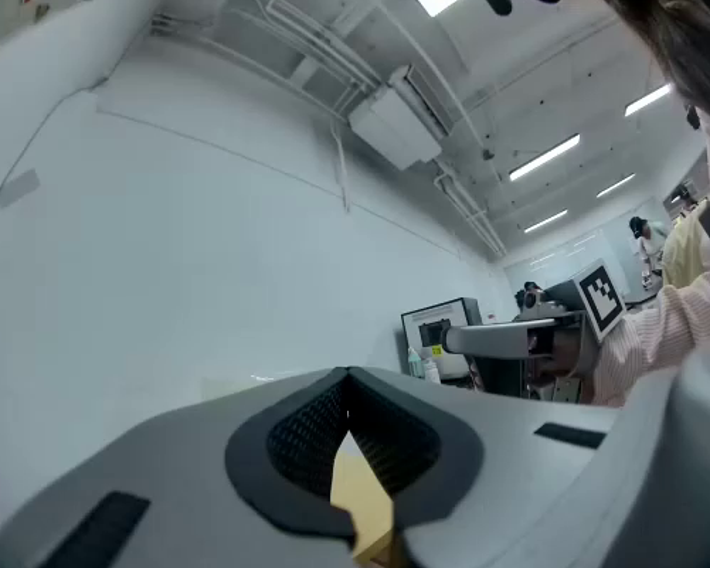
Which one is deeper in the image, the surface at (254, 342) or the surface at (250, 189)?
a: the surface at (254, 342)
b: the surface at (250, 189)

b: the surface at (250, 189)

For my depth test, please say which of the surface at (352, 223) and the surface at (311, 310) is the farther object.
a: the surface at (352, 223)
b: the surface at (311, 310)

a: the surface at (352, 223)

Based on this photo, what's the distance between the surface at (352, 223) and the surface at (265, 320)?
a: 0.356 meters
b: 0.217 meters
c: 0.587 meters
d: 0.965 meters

d: 0.965 meters

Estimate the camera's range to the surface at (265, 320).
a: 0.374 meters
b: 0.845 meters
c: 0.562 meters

b: 0.845 meters

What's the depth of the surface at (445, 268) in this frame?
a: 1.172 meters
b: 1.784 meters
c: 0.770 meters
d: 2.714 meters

d: 2.714 meters

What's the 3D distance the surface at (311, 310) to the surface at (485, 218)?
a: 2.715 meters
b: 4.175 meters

b: 4.175 meters

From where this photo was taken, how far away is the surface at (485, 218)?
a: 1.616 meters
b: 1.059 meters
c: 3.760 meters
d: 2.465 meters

c: 3.760 meters

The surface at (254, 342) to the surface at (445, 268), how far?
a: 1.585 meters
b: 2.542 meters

b: 2.542 meters

